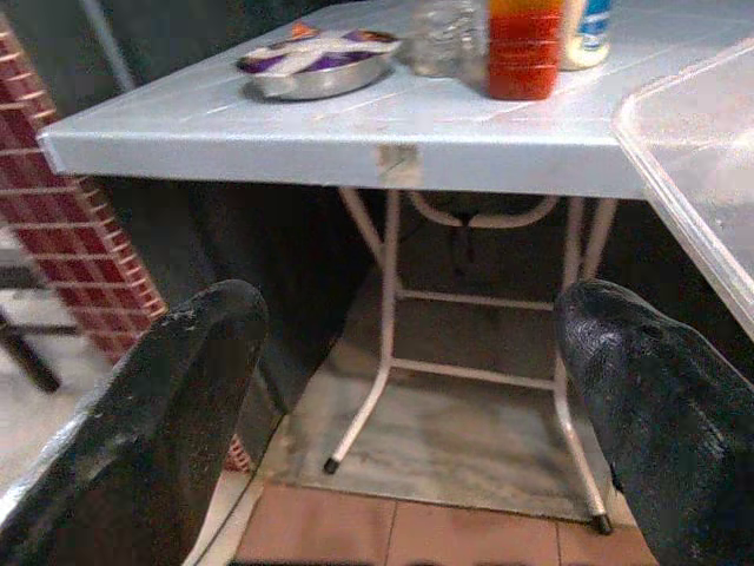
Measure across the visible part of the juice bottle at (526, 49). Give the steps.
Actual size ~ 4.8 cm
Edges: (489, 49), (558, 50)
Apparent size = sqrt((558 - 489)**2 + (50 - 49)**2) = 69 px
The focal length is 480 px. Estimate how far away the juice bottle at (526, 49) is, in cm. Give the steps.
Distance = focal length * actual size / apparent size = 480 * 4.8 / 69 = 33.4 cm
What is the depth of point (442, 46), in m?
0.42
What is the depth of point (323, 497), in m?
0.88
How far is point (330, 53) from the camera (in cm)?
43.7
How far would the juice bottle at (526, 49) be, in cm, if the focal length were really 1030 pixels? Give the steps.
Distance = focal length * actual size / apparent size = 1030 * 4.8 / 69 = 71.7 cm
